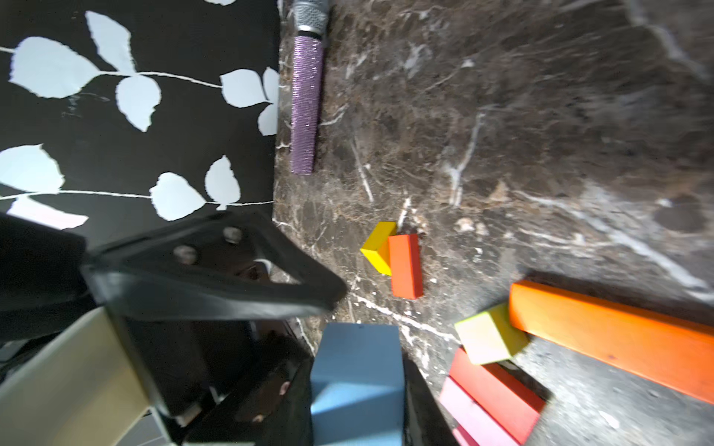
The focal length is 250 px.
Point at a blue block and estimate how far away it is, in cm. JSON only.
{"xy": [358, 367], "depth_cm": 8.4}
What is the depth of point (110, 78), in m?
0.442
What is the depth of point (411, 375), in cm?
8.1
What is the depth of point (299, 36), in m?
0.353
